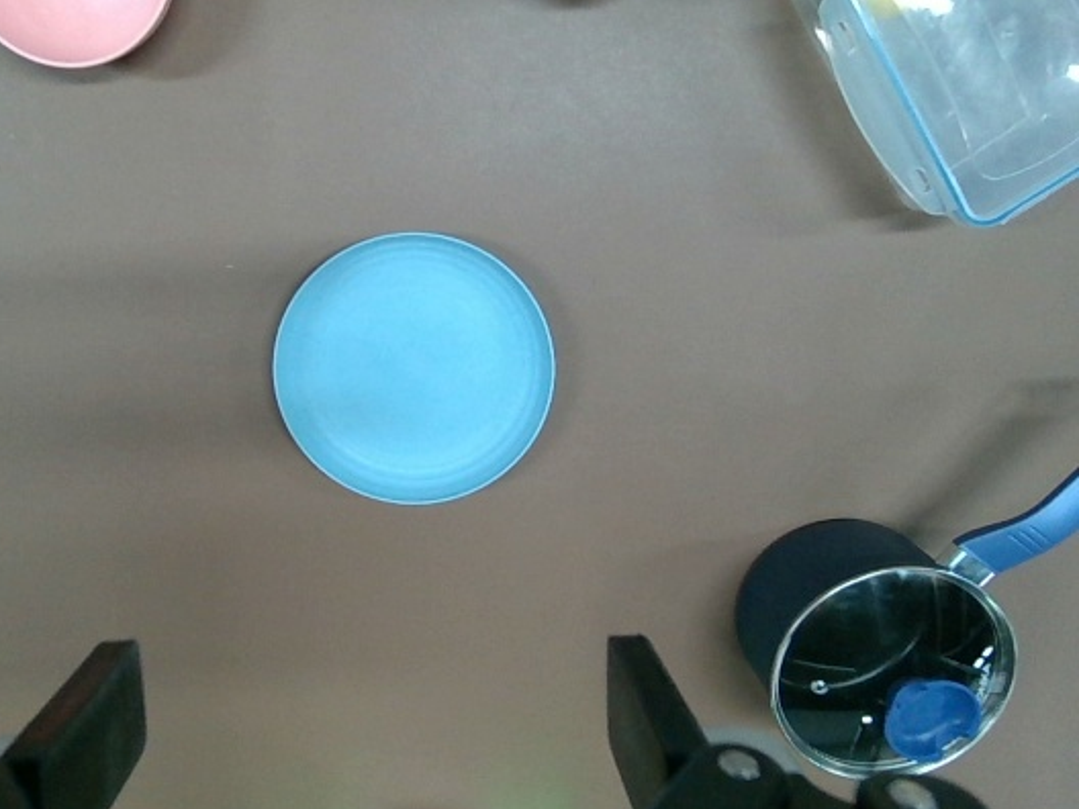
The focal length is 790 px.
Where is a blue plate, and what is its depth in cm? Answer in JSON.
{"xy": [411, 366], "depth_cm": 58.0}
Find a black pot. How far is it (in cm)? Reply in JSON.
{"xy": [875, 644], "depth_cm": 60.9}
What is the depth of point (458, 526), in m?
0.615
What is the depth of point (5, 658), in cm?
64.5
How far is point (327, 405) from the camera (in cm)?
58.3
